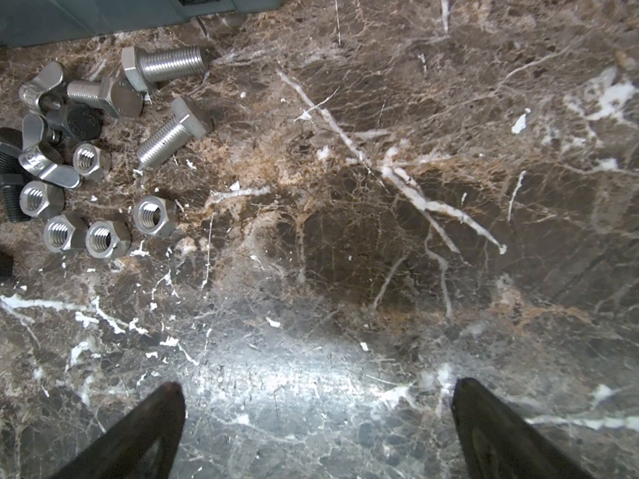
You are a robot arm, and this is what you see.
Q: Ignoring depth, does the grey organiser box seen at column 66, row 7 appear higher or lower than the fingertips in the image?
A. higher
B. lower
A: A
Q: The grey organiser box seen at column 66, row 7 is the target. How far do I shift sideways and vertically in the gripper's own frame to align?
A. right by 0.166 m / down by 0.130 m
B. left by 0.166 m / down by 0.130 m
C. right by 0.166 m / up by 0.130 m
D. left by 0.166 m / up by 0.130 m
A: D
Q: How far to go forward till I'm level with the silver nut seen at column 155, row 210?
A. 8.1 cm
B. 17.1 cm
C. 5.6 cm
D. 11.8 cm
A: D
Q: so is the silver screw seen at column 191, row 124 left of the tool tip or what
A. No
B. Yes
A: B
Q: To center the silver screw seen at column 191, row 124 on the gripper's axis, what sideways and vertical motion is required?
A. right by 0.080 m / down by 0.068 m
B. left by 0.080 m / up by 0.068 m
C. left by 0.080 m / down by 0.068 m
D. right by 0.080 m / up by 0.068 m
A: B
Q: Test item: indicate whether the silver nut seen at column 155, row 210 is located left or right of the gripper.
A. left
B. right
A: A
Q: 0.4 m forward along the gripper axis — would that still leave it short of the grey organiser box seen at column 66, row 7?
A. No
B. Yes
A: A
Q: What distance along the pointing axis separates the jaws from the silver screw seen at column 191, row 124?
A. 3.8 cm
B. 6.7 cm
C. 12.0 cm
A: C
